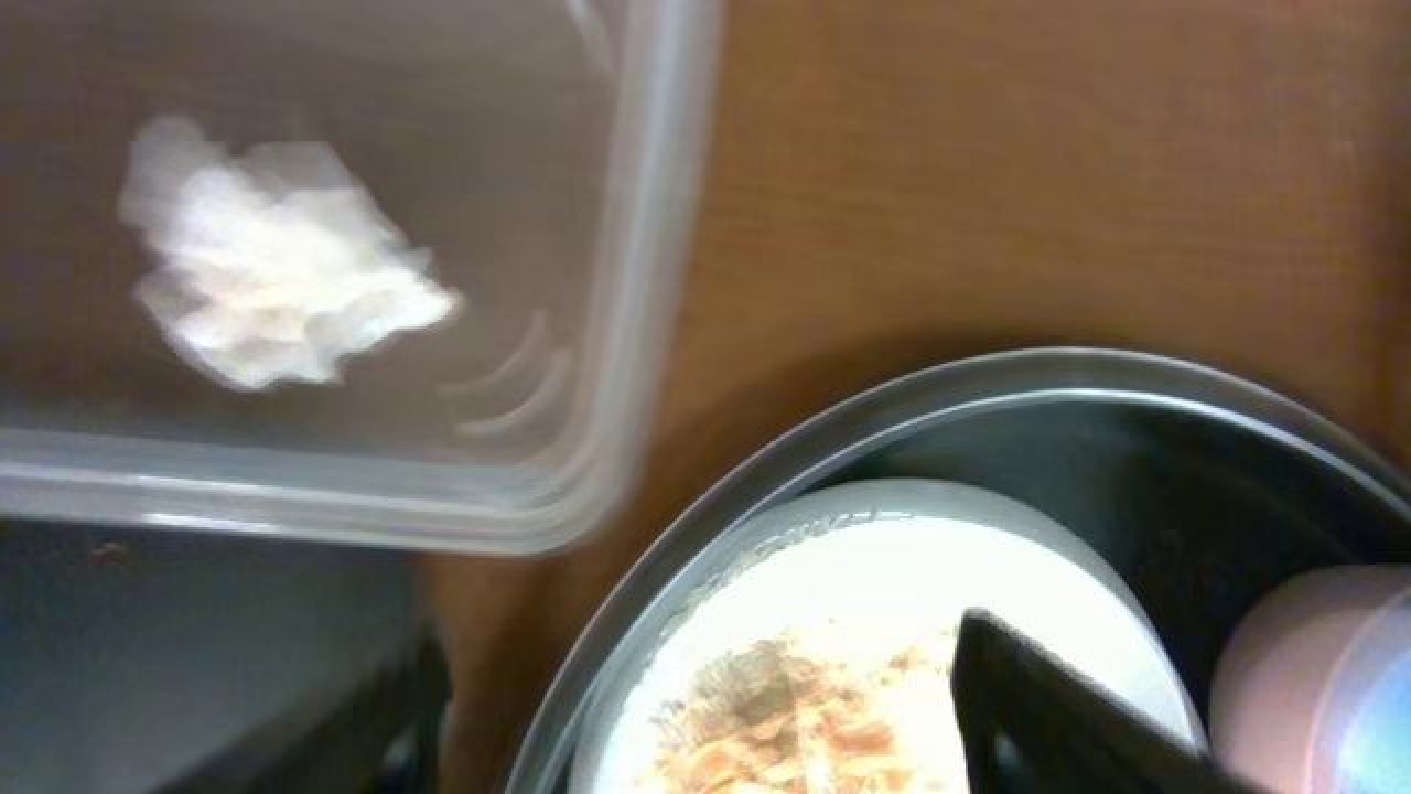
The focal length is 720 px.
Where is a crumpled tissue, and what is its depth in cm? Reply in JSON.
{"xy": [276, 256], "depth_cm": 20.1}
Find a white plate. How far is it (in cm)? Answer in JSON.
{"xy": [927, 563], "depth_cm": 21.1}
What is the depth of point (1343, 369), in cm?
25.6
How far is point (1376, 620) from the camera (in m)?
0.20
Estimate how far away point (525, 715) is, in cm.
20.9
